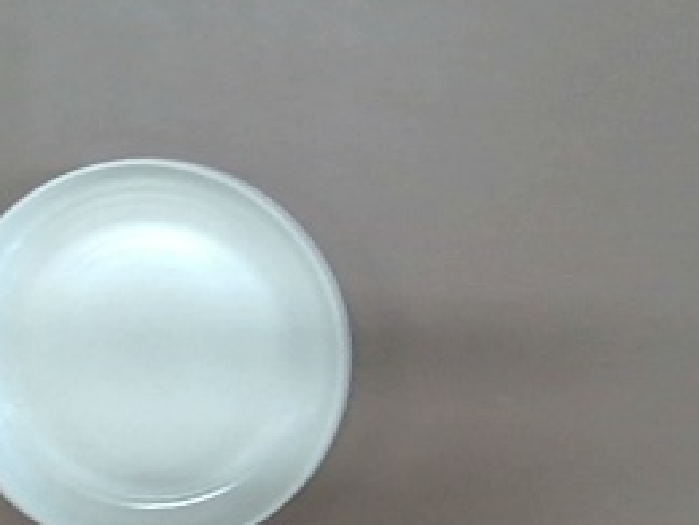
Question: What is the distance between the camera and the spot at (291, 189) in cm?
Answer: Approx. 52.4 cm.

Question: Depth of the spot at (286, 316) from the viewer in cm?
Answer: Approx. 52.4 cm.

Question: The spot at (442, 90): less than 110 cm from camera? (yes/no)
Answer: Yes.

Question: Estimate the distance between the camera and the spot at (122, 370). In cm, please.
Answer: Approx. 52.1 cm.

